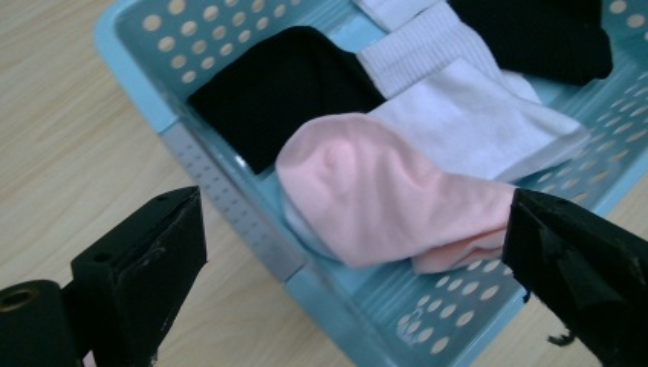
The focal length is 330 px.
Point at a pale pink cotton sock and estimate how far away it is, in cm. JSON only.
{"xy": [390, 210], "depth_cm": 18.2}
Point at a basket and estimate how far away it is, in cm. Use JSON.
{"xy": [401, 317], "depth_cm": 18.6}
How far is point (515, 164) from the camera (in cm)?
19.8
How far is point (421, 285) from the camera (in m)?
0.199
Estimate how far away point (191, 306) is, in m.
0.201
